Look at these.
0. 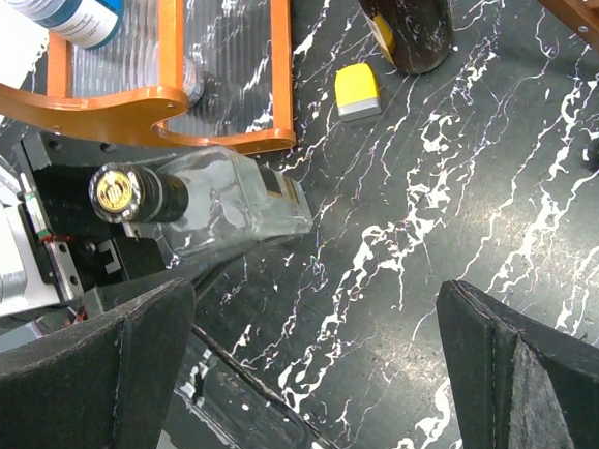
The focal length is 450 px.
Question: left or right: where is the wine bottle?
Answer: Right

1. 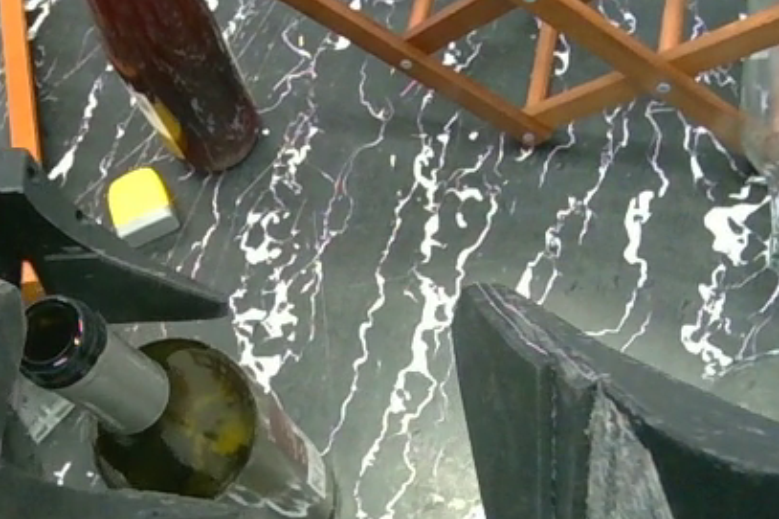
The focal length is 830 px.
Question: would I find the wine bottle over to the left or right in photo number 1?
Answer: Left

